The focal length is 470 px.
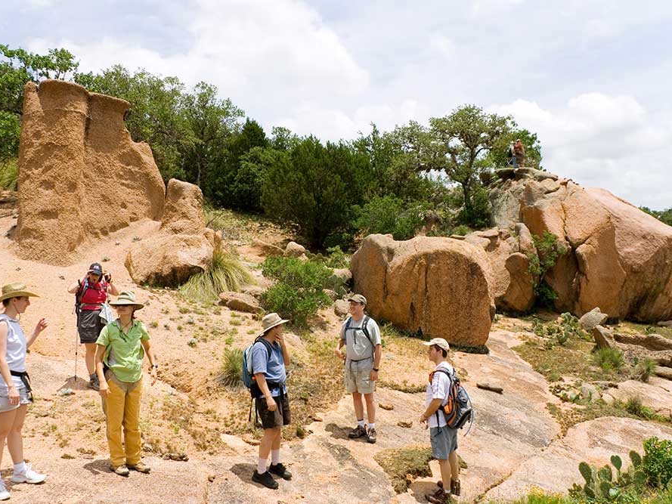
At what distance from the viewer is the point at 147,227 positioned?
43.0ft

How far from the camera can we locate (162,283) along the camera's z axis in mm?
11174

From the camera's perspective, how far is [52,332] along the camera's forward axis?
8059 millimetres

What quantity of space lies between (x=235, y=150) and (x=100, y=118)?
17.2 metres

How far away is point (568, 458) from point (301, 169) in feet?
58.5

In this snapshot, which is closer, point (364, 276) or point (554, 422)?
point (554, 422)

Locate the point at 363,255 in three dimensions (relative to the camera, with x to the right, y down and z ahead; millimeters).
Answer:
(814, 109, 13764)

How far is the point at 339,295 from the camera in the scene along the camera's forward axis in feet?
43.9

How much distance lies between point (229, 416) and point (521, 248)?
14.4 metres

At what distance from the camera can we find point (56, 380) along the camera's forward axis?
663cm

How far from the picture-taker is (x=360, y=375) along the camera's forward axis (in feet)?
21.3

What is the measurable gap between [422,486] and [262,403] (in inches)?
90.1

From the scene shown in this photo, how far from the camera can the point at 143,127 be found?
67.7ft

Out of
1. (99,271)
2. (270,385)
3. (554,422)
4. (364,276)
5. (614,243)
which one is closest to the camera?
(270,385)

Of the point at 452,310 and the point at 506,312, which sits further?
the point at 506,312

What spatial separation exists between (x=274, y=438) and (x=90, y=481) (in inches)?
69.2

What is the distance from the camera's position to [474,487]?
5.79 meters

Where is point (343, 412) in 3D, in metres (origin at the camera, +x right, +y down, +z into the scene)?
(0.12, 2.48, 7.35)

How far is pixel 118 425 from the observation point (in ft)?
15.0

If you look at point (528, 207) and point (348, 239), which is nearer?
point (528, 207)

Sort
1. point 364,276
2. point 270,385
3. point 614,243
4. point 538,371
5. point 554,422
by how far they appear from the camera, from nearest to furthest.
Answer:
1. point 270,385
2. point 554,422
3. point 538,371
4. point 364,276
5. point 614,243

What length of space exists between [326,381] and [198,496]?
4.00 meters

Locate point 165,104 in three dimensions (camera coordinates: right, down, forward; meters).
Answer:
(-8.88, -7.66, 24.66)
